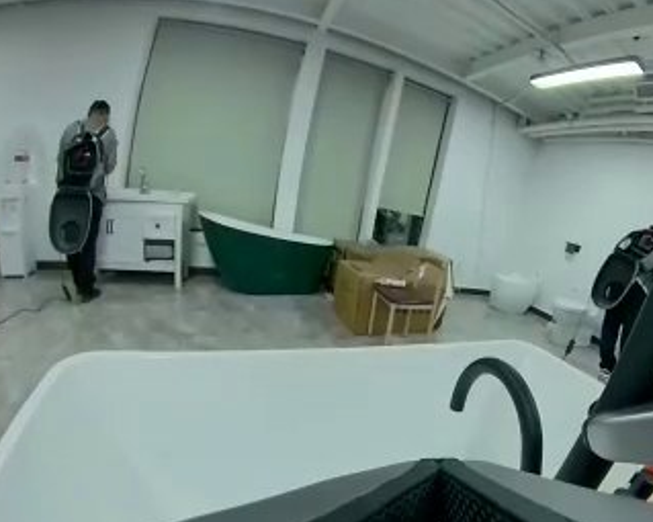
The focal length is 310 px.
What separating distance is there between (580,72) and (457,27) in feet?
4.138

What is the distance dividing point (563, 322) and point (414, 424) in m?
2.589

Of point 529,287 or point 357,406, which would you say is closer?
point 357,406

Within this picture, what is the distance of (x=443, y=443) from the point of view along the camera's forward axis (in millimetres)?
928

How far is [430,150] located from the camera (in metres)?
3.709

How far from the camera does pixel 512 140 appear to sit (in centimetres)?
363.5

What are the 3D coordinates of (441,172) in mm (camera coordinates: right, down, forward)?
(1362, -1136, 3637)

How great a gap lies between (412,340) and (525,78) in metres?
3.170

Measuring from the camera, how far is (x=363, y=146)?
3.562 meters

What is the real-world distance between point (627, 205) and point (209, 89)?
181.63 inches

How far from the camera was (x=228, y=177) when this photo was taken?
3369mm

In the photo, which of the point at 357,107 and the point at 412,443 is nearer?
the point at 412,443

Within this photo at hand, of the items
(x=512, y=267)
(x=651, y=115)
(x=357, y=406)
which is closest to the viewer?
(x=357, y=406)

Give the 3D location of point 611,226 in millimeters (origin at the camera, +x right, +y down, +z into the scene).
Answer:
(3108, -522, 2508)

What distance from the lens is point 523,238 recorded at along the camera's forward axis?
12.420 feet

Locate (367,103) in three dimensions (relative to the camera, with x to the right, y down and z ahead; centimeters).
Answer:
(38.3, -182.0, 345.1)

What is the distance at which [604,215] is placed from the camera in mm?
2600

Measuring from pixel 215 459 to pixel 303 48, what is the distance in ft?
12.088

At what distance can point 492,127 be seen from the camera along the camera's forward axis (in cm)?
357.2

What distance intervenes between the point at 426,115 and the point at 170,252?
315.8 centimetres

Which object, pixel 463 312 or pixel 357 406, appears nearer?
pixel 357 406

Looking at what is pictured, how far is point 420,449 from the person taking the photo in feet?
2.956

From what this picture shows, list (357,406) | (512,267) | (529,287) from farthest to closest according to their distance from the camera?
(512,267)
(529,287)
(357,406)
